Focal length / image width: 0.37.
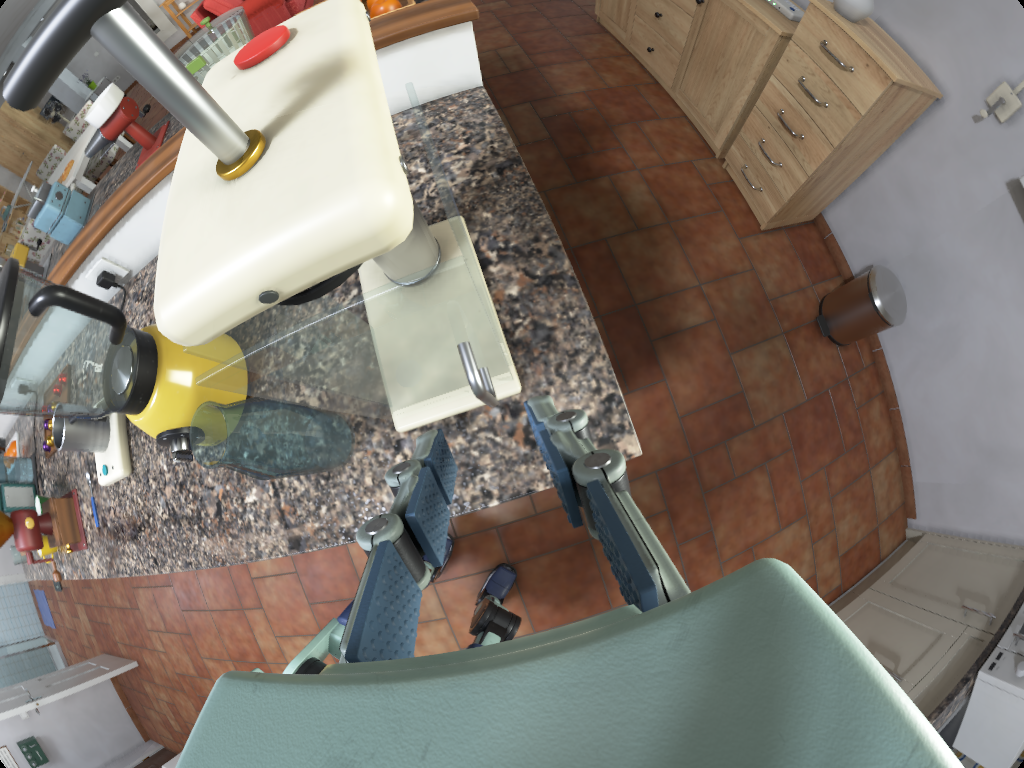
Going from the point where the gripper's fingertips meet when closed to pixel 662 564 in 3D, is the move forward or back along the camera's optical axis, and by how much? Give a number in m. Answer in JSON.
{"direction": "back", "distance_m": 0.095}

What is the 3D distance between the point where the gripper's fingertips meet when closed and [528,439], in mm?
252

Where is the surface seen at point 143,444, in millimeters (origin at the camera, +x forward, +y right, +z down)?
(457, -665, 109)

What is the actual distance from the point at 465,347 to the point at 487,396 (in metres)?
0.035

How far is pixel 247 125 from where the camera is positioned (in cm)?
11.1

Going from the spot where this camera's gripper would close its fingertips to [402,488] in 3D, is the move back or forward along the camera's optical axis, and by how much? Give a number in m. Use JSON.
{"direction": "back", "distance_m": 0.032}

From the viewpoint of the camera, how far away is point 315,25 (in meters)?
0.123

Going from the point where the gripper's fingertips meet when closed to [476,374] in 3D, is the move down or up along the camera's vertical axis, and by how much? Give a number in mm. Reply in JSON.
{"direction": "up", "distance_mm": 37}

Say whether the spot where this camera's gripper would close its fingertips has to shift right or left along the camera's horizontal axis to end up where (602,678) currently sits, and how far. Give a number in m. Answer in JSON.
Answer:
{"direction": "right", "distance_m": 0.019}

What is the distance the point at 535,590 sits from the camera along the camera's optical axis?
1.232 m

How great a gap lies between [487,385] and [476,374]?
0.079m

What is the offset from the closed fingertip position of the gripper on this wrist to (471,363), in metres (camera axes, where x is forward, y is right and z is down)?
(0.056, -0.014, -0.043)

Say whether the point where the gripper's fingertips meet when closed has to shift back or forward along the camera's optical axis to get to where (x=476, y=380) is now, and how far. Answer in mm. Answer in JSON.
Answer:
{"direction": "forward", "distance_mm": 55}

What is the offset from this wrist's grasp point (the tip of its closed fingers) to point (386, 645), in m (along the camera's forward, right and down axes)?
(-0.093, -0.021, 0.032)

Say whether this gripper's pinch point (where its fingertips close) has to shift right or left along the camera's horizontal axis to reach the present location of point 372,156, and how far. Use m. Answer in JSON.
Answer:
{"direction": "left", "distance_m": 0.036}

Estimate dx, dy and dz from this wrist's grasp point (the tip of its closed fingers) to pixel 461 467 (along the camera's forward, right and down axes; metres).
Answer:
(0.249, -0.047, 0.061)

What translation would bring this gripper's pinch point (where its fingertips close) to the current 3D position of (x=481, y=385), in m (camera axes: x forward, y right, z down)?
(0.058, -0.009, -0.030)

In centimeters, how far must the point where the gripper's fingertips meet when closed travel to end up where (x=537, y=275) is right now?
32.2

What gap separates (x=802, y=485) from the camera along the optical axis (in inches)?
47.37

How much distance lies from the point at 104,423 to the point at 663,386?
5.189 ft
